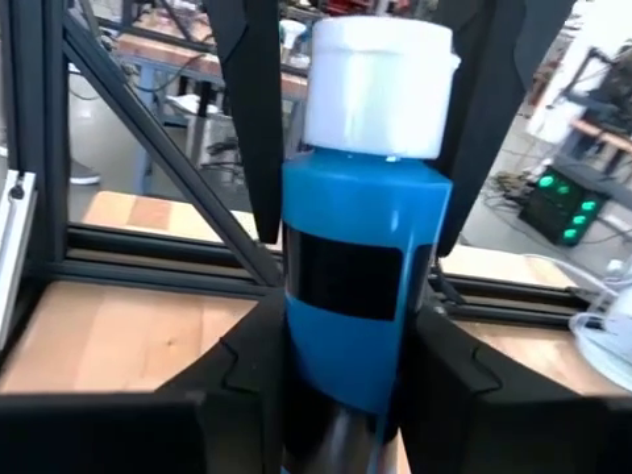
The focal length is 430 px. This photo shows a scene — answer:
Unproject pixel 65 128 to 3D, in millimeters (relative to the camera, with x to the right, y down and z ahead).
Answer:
(-203, -88, 336)

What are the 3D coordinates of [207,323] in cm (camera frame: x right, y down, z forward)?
(-10.4, 8.2, 40.5)

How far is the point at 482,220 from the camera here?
328.9 centimetres

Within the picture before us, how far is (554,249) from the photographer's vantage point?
125.12 inches

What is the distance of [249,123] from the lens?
0.280ft

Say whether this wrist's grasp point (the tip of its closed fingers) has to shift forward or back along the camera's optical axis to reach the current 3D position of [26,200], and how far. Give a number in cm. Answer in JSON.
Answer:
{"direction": "forward", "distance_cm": 22.3}

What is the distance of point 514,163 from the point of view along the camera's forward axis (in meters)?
4.044

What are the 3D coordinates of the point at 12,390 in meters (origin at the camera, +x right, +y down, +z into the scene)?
(-0.216, 0.109, 0.295)

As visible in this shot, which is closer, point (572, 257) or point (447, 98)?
point (447, 98)

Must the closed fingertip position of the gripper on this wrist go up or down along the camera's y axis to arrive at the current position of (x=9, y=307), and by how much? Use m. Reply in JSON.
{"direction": "down", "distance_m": 0.037}

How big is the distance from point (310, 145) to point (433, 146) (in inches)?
0.92

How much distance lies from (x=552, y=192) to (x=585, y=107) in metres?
0.959

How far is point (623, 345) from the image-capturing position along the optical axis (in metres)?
0.517

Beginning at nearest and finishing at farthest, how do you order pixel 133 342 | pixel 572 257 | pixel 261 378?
pixel 261 378, pixel 133 342, pixel 572 257

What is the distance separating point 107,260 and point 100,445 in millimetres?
420

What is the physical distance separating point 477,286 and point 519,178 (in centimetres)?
358.0

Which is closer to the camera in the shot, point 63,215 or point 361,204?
point 361,204

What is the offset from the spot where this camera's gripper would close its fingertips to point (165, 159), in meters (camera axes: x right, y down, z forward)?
(-0.135, -0.083, 0.249)

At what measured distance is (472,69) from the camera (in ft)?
0.289

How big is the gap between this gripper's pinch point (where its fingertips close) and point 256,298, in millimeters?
352

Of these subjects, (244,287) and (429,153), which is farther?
(244,287)

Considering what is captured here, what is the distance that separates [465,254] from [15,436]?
707 mm

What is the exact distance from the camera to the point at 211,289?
0.439 m

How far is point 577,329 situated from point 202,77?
1352 millimetres

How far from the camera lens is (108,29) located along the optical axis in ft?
4.765

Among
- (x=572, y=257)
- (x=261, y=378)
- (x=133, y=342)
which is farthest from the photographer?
(x=572, y=257)

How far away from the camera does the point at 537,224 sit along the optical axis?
11.184 feet
